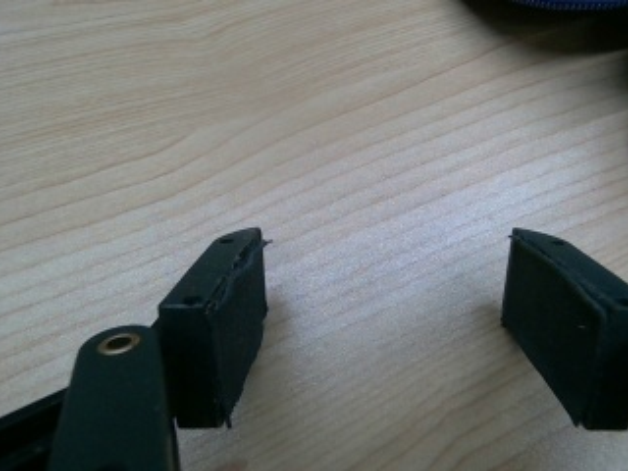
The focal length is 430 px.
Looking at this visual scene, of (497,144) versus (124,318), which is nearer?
(124,318)

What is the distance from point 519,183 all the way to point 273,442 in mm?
98

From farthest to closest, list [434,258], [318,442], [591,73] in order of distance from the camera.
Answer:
[591,73]
[434,258]
[318,442]

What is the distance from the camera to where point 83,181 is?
0.437ft

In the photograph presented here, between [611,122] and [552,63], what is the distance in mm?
32

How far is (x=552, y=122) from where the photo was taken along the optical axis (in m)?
0.136

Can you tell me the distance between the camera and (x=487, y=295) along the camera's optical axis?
10.7 centimetres

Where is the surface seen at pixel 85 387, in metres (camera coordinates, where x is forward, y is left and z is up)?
(0.059, 0.031, -0.020)

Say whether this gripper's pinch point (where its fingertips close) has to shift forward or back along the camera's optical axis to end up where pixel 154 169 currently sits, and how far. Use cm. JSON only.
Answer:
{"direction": "forward", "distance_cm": 2.2}

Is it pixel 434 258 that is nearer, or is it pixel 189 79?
pixel 434 258

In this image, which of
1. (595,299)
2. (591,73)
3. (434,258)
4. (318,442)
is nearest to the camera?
(595,299)

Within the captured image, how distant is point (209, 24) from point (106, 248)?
101mm

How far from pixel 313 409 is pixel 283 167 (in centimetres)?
7.0

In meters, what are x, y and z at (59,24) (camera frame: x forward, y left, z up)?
(0.174, 0.100, 0.083)

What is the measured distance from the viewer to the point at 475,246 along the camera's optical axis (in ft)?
0.376

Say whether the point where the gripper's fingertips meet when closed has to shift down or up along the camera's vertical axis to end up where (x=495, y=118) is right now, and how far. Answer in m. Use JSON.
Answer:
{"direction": "up", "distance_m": 0.046}

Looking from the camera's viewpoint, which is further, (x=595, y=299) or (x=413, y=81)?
(x=413, y=81)

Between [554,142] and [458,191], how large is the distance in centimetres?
3.9

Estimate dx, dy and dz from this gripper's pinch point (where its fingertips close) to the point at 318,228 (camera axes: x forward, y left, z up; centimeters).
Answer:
(0.8, 1.6, 0.9)

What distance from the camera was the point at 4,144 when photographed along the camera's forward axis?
143 millimetres

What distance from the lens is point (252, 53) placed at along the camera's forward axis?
16.0 centimetres

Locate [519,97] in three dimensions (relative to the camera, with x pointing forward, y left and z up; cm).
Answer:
(14.2, -7.1, 4.8)

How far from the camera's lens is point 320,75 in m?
0.152

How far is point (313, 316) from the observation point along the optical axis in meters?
0.107

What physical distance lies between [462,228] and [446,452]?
0.058 m

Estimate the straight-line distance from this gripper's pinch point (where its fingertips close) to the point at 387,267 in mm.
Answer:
2

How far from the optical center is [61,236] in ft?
0.406
